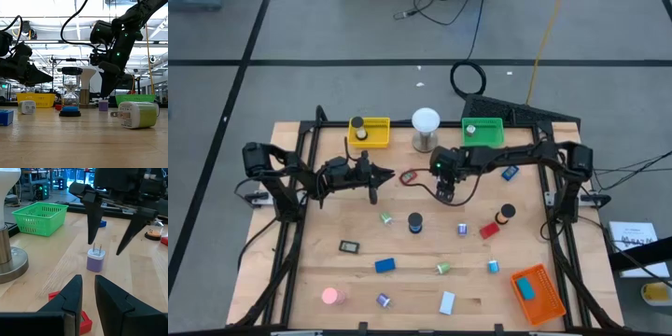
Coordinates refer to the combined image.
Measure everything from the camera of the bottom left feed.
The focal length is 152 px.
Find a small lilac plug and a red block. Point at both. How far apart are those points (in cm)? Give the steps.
Small lilac plug: at (95, 259), depth ≈ 26.7 cm
Red block: at (84, 321), depth ≈ 17.5 cm
Offset in the image plane ≈ 7.3 cm
Depth offset = 26.7 - 17.5 = 9.2 cm
Total distance = √(offset in the image plane² + depth offset²) = √(7.3² + 9.2²) = 11.7 cm
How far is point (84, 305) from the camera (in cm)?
21.2
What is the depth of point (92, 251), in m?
0.276
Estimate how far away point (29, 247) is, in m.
0.354
